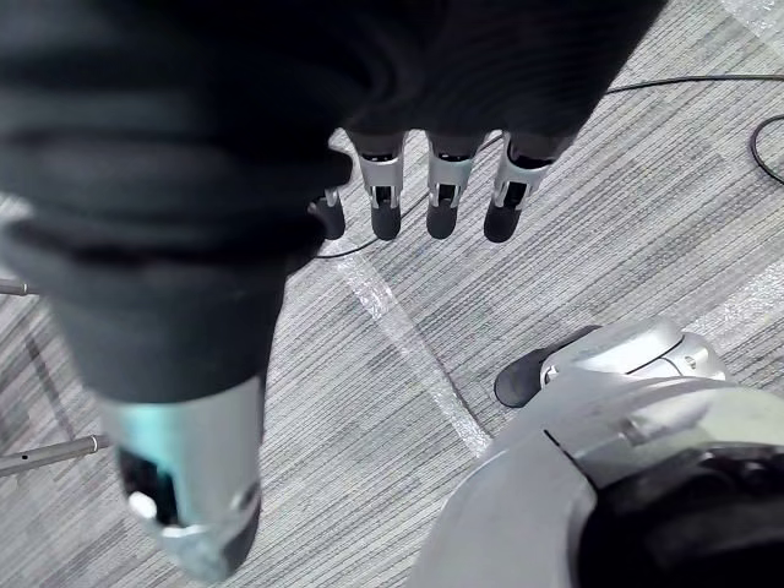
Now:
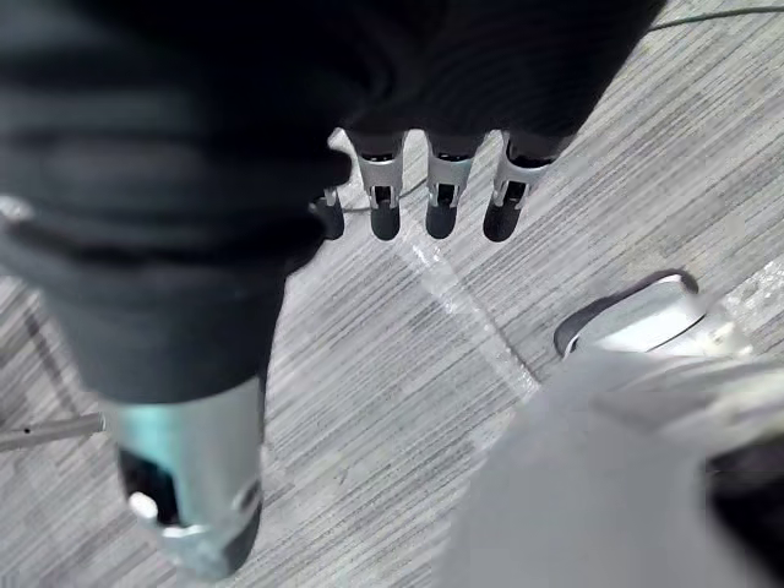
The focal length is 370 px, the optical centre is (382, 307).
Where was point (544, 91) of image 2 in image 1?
on the gripper
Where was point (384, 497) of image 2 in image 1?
[342, 525]
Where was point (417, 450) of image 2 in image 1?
[372, 482]
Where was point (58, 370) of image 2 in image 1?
[56, 392]
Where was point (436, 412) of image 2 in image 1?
[390, 448]
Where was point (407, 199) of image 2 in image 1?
[368, 248]
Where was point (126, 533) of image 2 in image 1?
[117, 545]
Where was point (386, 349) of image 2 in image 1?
[347, 387]
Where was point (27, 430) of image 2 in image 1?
[25, 456]
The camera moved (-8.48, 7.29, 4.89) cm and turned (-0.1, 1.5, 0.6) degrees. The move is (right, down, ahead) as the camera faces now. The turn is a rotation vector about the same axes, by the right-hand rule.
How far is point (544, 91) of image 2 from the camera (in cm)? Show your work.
Same point in image 1: it moves with the camera, so can't triangulate
Depth ≈ 7.7 cm
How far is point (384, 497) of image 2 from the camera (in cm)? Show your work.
Same point in image 1: (342, 525)
Lens distortion: small
Without the rotation = (342, 525) rotated by (0.1, -1.5, -0.6) degrees = (335, 525)
Shift in x = 335 − 384 = -49 px
Pixels from centre = 335 − 382 = -47 px
Depth = (focal length × move right − pixels from centre × move ahead) ÷ shift = (370 × (-8.48) − (-47) × 4.89) ÷ (-49) = (-3137.6 − (-229.83)) ÷ (-49) = -2907.77 ÷ (-49) = 59.3 cm
